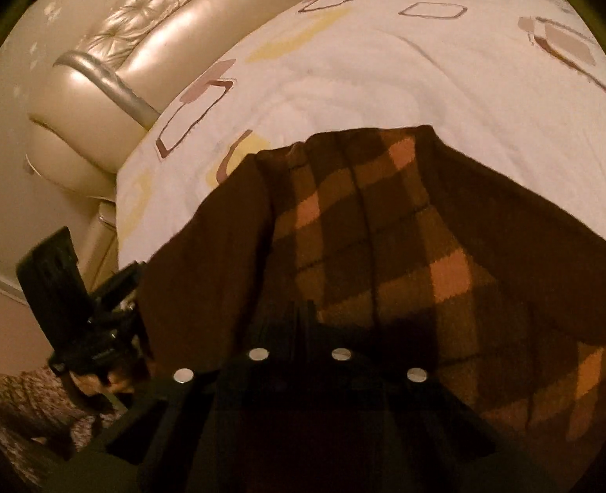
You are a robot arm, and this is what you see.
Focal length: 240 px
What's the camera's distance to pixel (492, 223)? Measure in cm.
Roughly 8 cm.
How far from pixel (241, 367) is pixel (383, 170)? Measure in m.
About 0.11 m.
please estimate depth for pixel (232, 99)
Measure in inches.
About 13 in from the camera.
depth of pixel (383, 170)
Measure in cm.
Depth: 12 cm.
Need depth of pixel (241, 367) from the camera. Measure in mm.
Pixel (241, 367) sits about 65 mm away.
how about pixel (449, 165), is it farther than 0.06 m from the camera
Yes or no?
Yes
